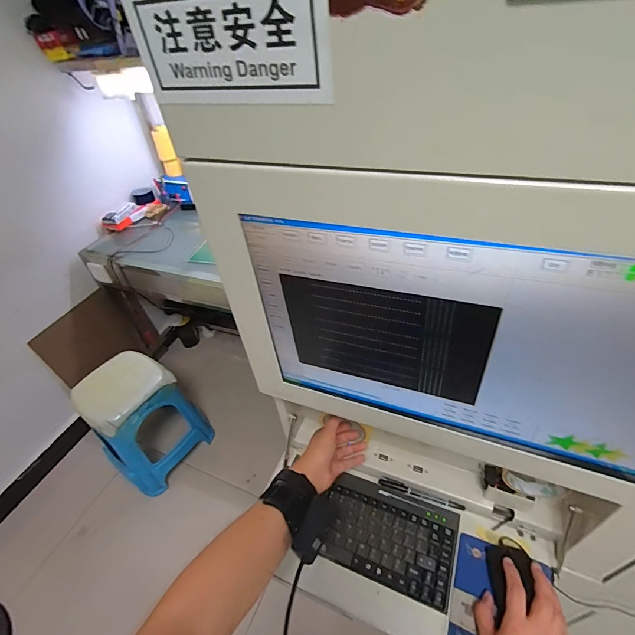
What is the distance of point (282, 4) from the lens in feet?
0.708

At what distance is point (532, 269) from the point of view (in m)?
0.274

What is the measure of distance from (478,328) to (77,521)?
1775 mm

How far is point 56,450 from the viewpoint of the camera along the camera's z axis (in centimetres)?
169.9

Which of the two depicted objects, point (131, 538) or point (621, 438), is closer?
point (621, 438)

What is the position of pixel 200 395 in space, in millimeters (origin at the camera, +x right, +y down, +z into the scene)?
(-635, 426, 2000)

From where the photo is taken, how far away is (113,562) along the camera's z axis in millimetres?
1481

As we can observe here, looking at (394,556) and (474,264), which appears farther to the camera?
(394,556)

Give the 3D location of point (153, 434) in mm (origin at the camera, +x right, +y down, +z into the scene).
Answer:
(-761, 541, 1704)

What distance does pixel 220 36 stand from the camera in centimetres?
24.2

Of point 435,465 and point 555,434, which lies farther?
point 435,465

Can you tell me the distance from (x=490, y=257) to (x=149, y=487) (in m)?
1.661

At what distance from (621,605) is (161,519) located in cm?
165.3

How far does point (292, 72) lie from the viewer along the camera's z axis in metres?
0.240

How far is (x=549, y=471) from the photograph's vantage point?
490 mm

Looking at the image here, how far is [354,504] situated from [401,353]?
361 mm

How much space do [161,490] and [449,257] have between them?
5.483 feet

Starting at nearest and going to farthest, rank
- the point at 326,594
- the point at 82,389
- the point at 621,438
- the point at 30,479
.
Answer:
the point at 621,438
the point at 326,594
the point at 82,389
the point at 30,479

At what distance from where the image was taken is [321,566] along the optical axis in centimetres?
56.1

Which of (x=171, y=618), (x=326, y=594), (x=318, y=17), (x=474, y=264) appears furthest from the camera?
(x=326, y=594)

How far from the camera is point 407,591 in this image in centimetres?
52.4

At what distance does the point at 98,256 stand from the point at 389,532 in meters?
1.637

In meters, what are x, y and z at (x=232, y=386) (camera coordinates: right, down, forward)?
(-0.474, 0.382, 2.041)
